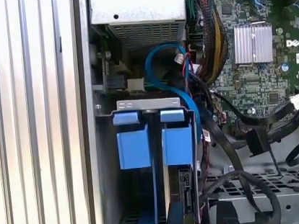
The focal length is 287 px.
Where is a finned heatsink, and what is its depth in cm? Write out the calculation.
Pixel: (253, 45)
Edge pixels: (253, 23), (253, 63)
Size in the image = 63 - 23 = 40 px
Physical size ≈ 4.5 cm
Distance from the camera = focal length × physical size / size in the image = 287 × 4.5 / 40 = 32.3 cm
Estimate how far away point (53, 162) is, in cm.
35.6
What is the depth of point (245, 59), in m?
0.33
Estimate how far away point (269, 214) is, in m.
0.27
